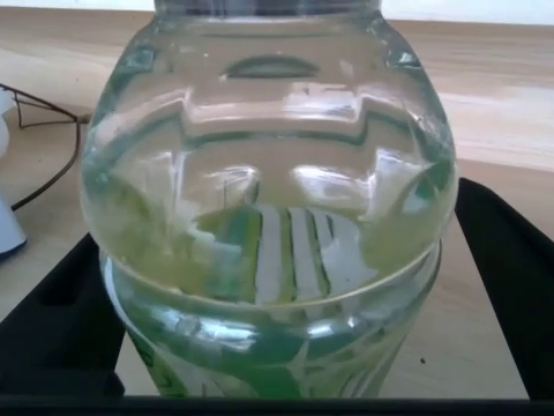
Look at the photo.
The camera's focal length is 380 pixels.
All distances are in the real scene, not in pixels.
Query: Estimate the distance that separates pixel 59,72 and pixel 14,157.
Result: 206mm
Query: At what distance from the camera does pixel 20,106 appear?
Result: 614mm
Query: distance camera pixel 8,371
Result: 61mm
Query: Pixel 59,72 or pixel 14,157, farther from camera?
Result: Pixel 59,72
